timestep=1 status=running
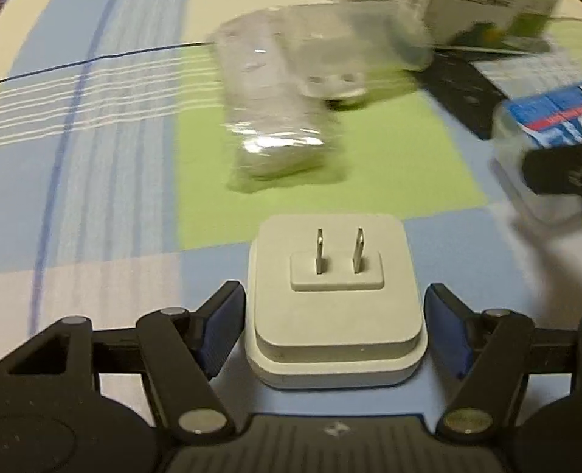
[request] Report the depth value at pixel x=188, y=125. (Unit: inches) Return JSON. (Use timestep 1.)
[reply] {"value_in": 9.7}
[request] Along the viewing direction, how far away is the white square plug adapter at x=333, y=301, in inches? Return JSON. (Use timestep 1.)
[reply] {"value_in": 5.5}
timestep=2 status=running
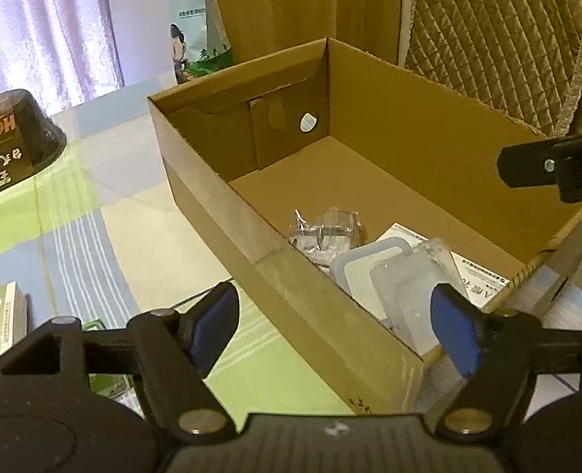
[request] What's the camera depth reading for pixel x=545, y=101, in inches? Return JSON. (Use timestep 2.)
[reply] {"value_in": 26.1}
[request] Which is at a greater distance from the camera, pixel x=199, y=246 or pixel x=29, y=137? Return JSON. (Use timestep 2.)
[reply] {"value": "pixel x=29, y=137"}
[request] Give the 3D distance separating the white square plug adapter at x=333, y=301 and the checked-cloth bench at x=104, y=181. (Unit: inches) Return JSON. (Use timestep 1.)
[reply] {"value_in": 5.8}
